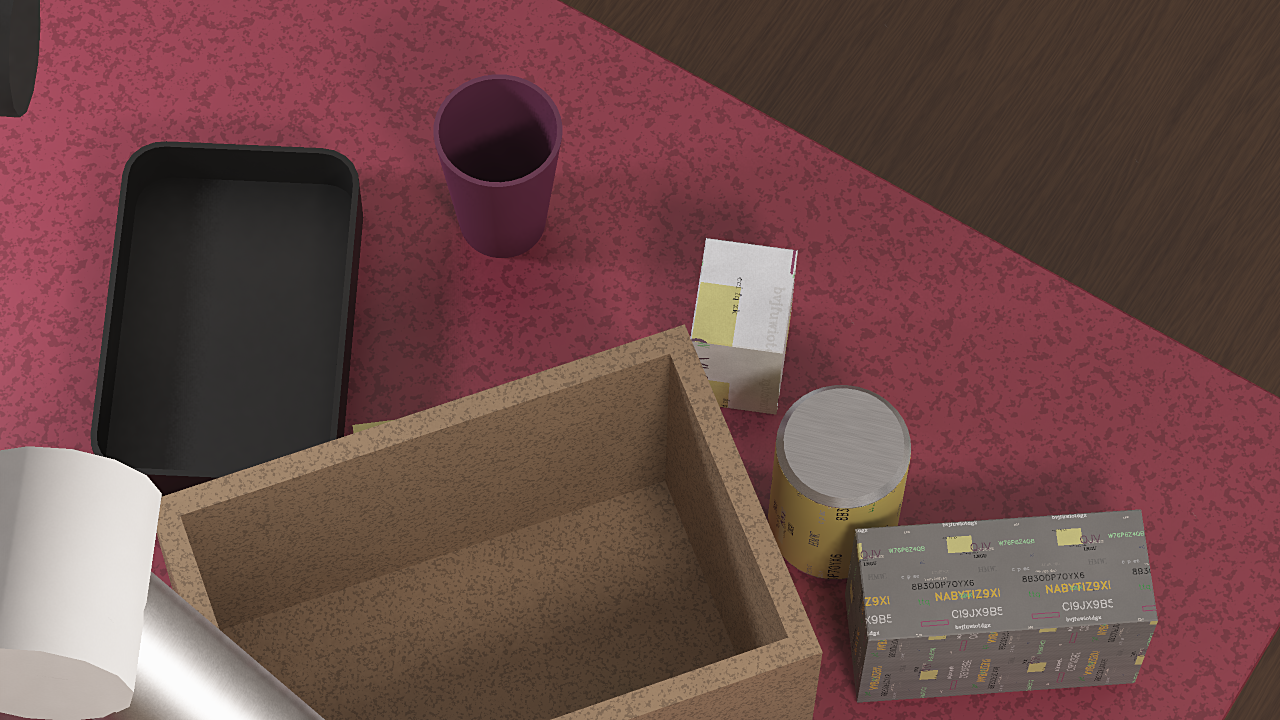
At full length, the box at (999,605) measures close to 0.6 ft.
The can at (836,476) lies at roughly 6.4 ft from the camera.
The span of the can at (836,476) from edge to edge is 0.2 ft.
